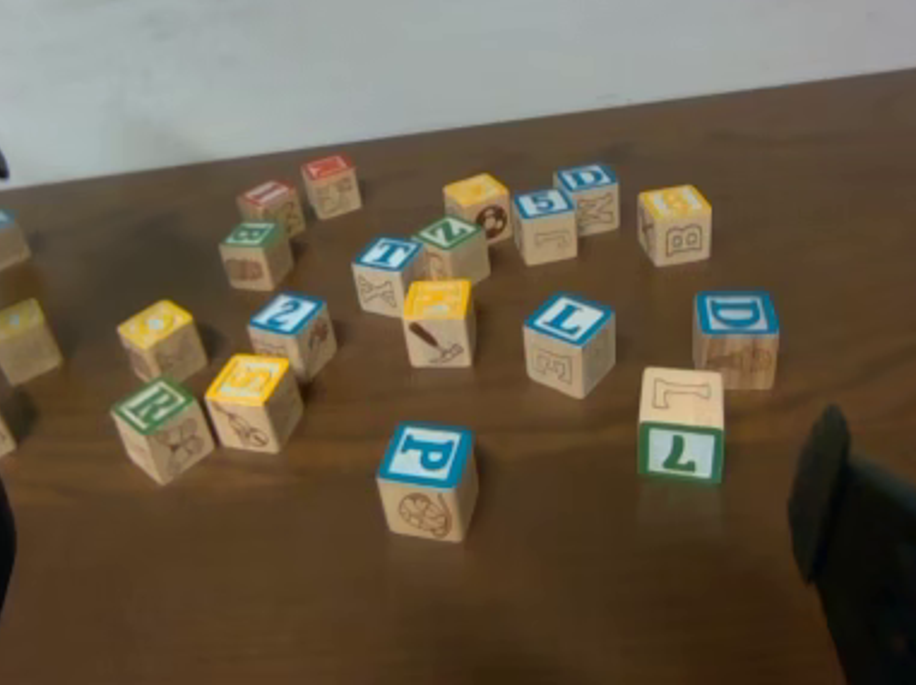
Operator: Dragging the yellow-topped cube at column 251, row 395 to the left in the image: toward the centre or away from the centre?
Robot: Away from the centre
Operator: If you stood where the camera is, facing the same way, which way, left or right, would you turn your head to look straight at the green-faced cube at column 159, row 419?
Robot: Left
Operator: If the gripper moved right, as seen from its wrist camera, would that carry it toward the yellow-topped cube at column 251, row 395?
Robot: No
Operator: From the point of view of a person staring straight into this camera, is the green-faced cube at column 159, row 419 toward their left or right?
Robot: Right
